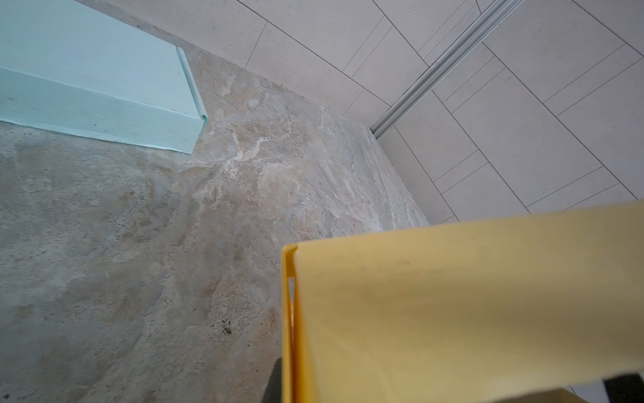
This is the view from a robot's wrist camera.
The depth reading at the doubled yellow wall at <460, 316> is 6 cm.
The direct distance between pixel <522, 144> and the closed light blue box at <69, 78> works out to 78 cm.
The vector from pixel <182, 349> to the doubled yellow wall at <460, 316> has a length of 17 cm.
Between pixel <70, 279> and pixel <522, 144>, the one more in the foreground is pixel <70, 279>.
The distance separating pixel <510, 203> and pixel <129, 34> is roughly 75 cm.
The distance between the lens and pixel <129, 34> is 24 cm.
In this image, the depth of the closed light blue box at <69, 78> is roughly 17 cm.
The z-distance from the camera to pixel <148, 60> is 23 cm.
